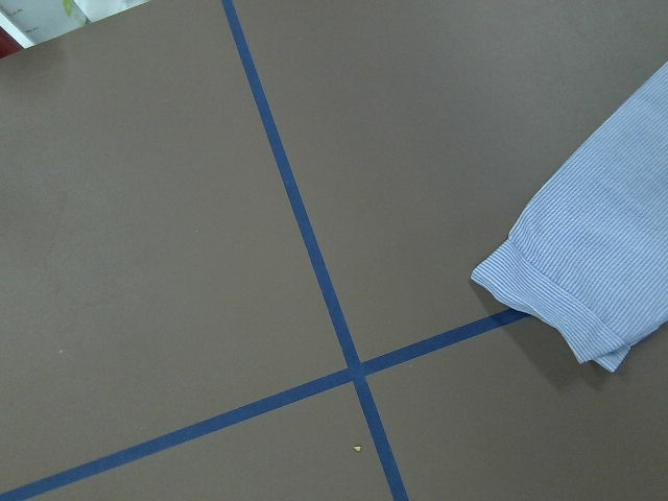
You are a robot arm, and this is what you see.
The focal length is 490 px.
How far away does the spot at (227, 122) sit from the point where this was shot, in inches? Roughly 17 inches.
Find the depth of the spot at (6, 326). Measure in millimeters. The spot at (6, 326) sits about 403 millimeters away.
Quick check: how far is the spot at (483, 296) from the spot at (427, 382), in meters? Looks like 0.08 meters.
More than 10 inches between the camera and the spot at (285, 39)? Yes.
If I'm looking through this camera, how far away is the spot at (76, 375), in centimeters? 39 centimeters, roughly.
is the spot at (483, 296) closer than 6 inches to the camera No.
